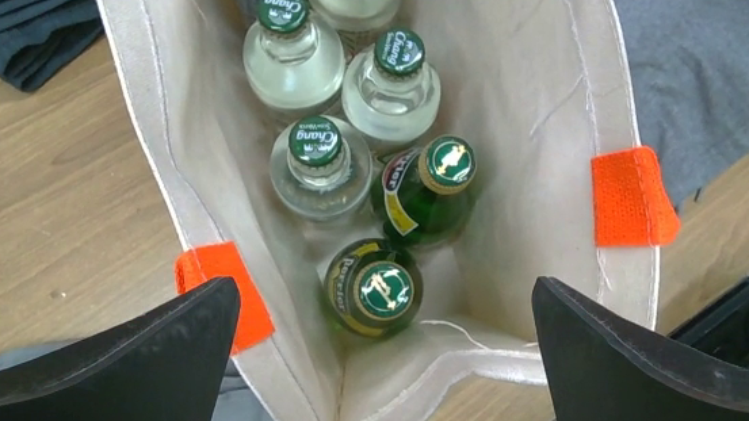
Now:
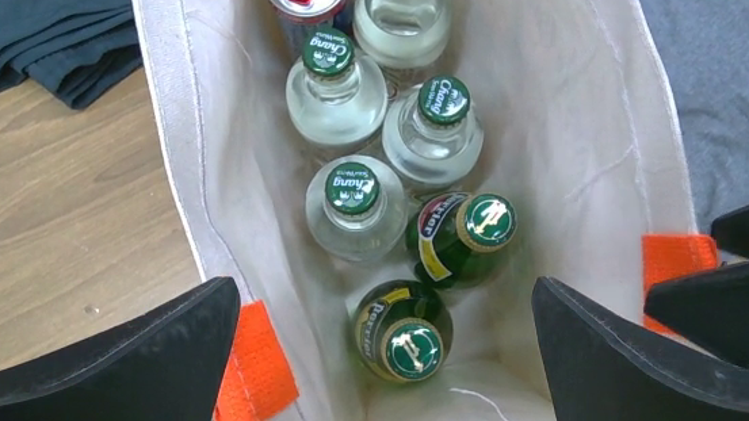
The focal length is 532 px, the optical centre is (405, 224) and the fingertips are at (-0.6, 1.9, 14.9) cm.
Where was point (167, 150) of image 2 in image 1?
[129, 95]
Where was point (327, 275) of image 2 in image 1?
[296, 239]
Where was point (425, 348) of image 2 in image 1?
[396, 287]
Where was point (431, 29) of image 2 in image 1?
out of view
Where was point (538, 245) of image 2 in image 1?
[498, 189]
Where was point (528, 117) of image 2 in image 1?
[483, 69]
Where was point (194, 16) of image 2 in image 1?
out of view
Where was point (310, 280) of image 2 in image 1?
[280, 243]
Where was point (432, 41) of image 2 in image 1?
[385, 0]
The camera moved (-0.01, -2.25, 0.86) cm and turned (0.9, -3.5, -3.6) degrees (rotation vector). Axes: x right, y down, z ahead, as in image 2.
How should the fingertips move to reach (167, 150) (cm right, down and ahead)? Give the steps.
In image 1: (129, 95)
Lens distortion: small
With the camera's turn undone = (129, 95) rotated by (-0.9, 3.5, 3.6) degrees = (178, 92)
Disparity in y = 92 - 150 = -58 px
Pixels from centre = 92 - 224 = -132 px
Depth = (focal length · move down - pixels from centre · move ahead) / disparity = (532 · (-2.25) - (-132) · 0.86) / (-58) = (-1197 - (-113.52)) / (-58) = -1083.48 / (-58) = 18.7 cm
Right of the camera = (x - centre x) · depth / focal length = (167 - 405) · 18.7 / 532 = -8.4 cm
Down from the camera = (y - centre y) · depth / focal length = (150 - 224) · 18.7 / 532 = -2.6 cm
From the fingertips = (right, down, depth) - fingertips = (-8.4, -2.6, 18.7) - (-0.6, 1.9, 14.9) = (-7.8, -4.5, 3.8) cm
Between the fingers? no
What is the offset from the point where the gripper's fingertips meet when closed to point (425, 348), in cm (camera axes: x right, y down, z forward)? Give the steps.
In image 1: (396, 287)
Lens distortion: small
With the camera's turn undone = (396, 287) rotated by (-0.9, 3.5, 3.6) degrees = (424, 296)
Disparity in y = 296 - 348 = -52 px
Pixels from centre = 296 - 224 = 72 px
Depth = (focal length · move down - pixels from centre · move ahead) / disparity = (532 · (-2.25) - 72 · 0.86) / (-52) = (-1197 - 61.92) / (-52) = -1258.92 / (-52) = 24.2 cm
Right of the camera = (x - centre x) · depth / focal length = (425 - 405) · 24.2 / 532 = 0.9 cm
Down from the camera = (y - centre y) · depth / focal length = (348 - 224) · 24.2 / 532 = 5.6 cm
From the fingertips = (right, down, depth) - fingertips = (0.9, 5.6, 24.2) - (-0.6, 1.9, 14.9) = (1.5, 3.7, 9.3) cm
Between the fingers? no
